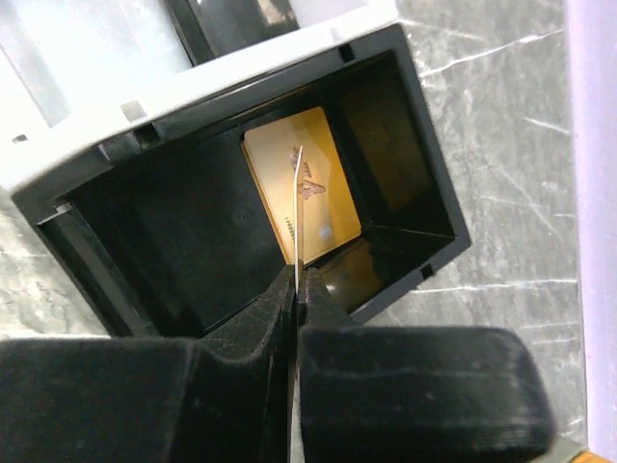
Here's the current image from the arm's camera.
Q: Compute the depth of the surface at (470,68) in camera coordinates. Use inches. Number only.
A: 12
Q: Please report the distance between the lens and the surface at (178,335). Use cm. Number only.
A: 22
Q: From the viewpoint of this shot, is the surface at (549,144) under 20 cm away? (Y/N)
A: N
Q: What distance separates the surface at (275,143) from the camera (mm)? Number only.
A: 226
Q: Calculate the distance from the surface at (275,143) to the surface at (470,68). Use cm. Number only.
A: 18
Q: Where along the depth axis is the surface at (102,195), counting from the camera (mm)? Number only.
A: 195
